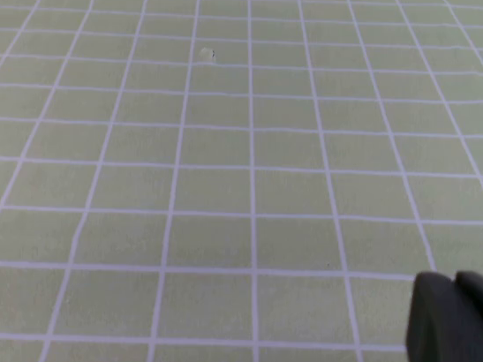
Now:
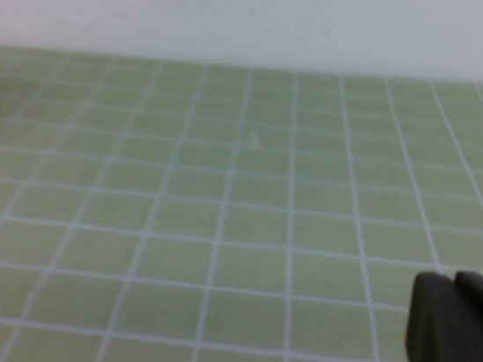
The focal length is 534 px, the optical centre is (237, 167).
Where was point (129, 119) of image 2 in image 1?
[71, 43]
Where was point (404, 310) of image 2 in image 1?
[367, 216]
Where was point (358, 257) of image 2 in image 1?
[320, 168]
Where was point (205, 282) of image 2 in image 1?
[163, 206]
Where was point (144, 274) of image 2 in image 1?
[98, 203]
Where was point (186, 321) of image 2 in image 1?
[145, 247]
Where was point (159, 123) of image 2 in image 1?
[104, 44]
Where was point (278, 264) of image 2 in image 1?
[238, 182]
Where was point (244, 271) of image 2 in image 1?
[203, 192]
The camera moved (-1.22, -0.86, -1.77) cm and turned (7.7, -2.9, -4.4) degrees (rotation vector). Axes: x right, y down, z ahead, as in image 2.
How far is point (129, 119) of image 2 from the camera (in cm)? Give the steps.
In image 1: (71, 43)
Lens distortion: small
Without the rotation = (71, 43) rotated by (-7.7, 2.9, 4.4) degrees = (111, 107)
Shift in x = 111 − 129 = -18 px
Pixels from centre = 111 − 237 = -126 px
Depth = (focal length × move right − pixels from centre × move ahead) ÷ shift = (534 × (-1.22) − (-126) × (-1.77)) ÷ (-18) = (-651.48 − 223.02) ÷ (-18) = -874.5 ÷ (-18) = 48.6 cm
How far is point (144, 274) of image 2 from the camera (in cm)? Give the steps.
In image 1: (98, 203)
Lens distortion: small
Without the rotation = (98, 203) rotated by (-7.7, 2.9, 4.4) degrees = (119, 265)
Shift in x = 119 − 144 = -25 px
Pixels from centre = 119 − 237 = -118 px
Depth = (focal length × move right − pixels from centre × move ahead) ÷ shift = (534 × (-1.22) − (-118) × (-1.77)) ÷ (-25) = (-651.48 − 208.86) ÷ (-25) = -860.34 ÷ (-25) = 34.4 cm
